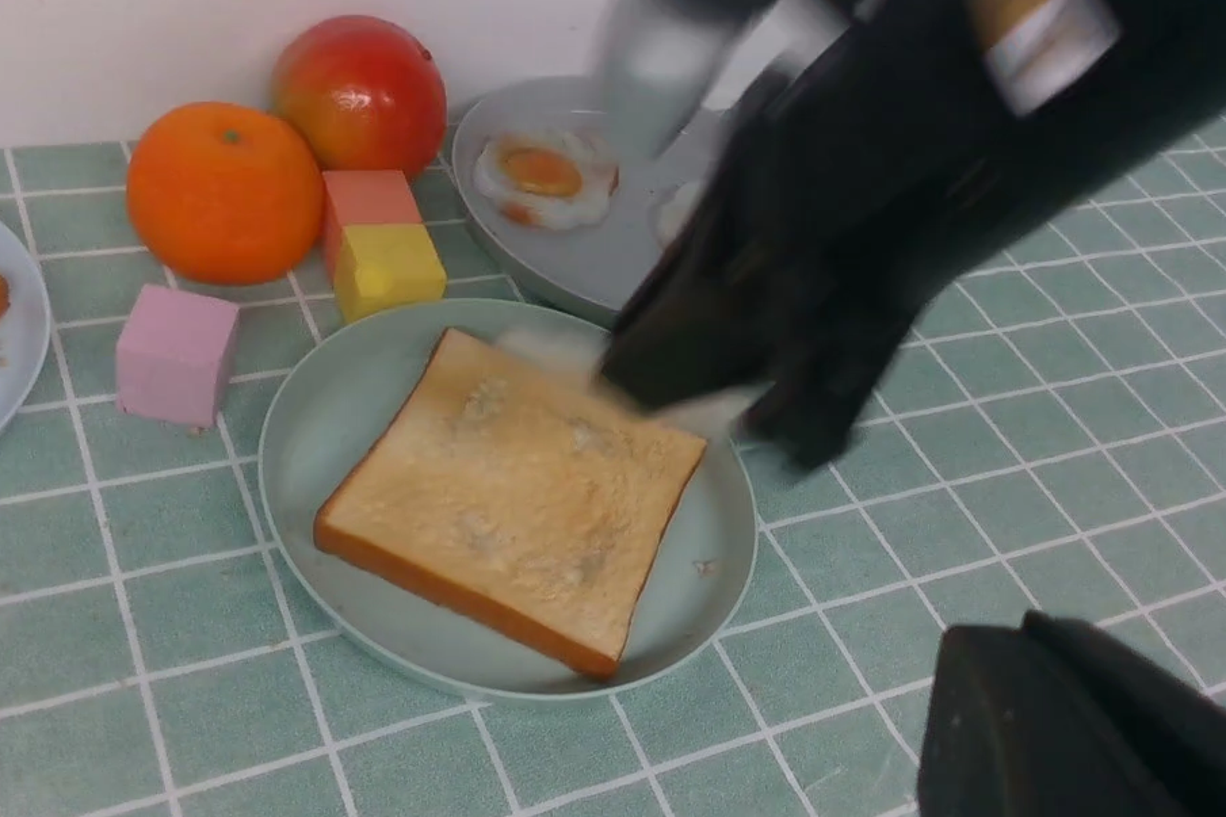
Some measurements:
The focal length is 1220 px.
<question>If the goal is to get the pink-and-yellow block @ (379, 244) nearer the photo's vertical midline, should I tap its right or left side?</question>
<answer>left</answer>
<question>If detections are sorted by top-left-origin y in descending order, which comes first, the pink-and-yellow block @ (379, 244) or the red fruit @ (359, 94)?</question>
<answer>the pink-and-yellow block</answer>
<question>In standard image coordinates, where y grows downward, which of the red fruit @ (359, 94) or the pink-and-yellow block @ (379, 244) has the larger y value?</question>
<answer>the pink-and-yellow block</answer>
